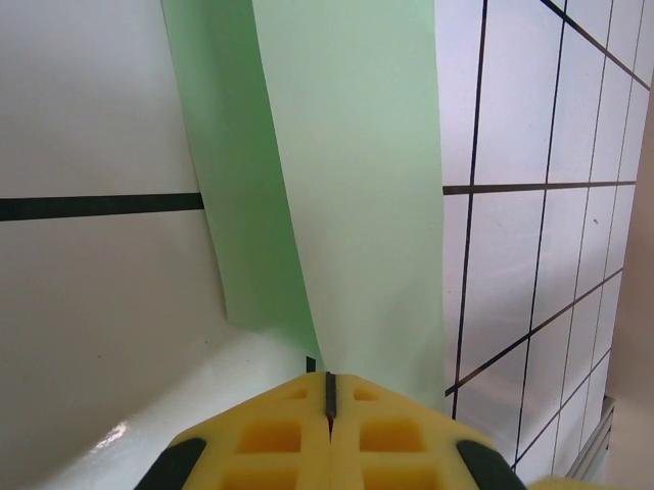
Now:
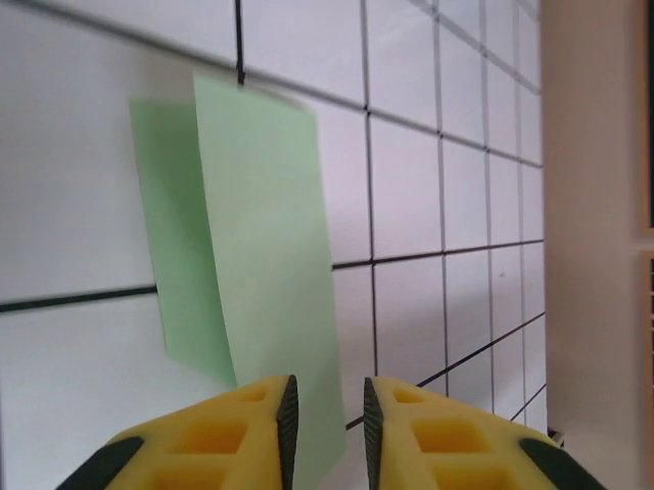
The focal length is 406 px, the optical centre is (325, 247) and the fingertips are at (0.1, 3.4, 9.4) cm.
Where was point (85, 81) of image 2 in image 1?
out of view
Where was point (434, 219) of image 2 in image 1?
[544, 140]
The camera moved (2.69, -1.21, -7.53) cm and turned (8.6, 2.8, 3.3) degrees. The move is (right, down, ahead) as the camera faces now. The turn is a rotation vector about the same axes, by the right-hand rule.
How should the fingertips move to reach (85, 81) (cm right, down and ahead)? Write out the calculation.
Same point in image 1: out of view, so can't triangulate
Depth by eye ≈ 14.5 cm
Right of the camera = (x - centre x) × depth / focal length = (85 - 325) × 14.5 / 406 = -8.6 cm
Down from the camera = (y - centre y) × depth / focal length = (81 - 247) × 14.5 / 406 = -5.9 cm
Offset = (right, down, depth) - fingertips = (-8.6, -5.9, 14.5) - (0.1, 3.4, 9.4) = (-8.7, -9.3, 5.1) cm
If I closed now, would that point be between the fingertips? no
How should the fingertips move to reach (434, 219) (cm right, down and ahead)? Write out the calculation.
Same point in image 1: (544, 140)
Lens distortion: small
With the camera's turn undone = (544, 140) rotated by (-8.6, -2.8, -3.3) degrees = (509, 194)
Shift in x = 509 - 434 = 75 px
Pixels from centre = 509 - 325 = 184 px
Depth = (focal length × move right - pixels from centre × move ahead) / shift = (406 × 2.69 - 184 × (-7.53)) / 75 = (1092.14 - (-1385.52)) / 75 = 2477.66 / 75 = 33.0 cm
Right of the camera = (x - centre x) × depth / focal length = (434 - 325) × 33.0 / 406 = 8.9 cm
Down from the camera = (y - centre y) × depth / focal length = (219 - 247) × 33.0 / 406 = -2.3 cm
Offset = (right, down, depth) - fingertips = (8.9, -2.3, 33.0) - (0.1, 3.4, 9.4) = (8.8, -5.7, 23.6) cm
If I closed now, would that point be between the fingertips? no
